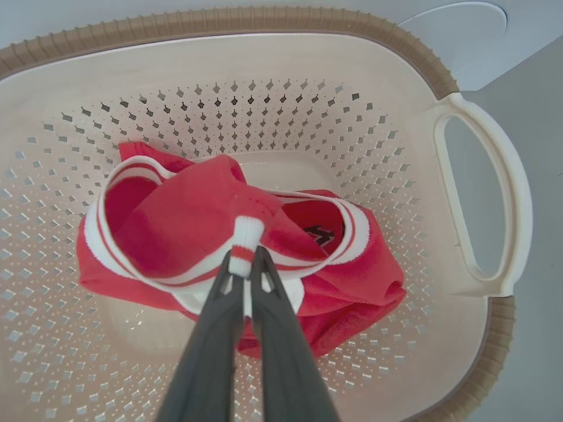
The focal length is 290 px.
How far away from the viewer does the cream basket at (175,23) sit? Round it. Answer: roughly 13 centimetres
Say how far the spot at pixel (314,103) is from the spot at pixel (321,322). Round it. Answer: roughly 16 centimetres
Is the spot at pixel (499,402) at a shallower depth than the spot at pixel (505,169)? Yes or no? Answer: no
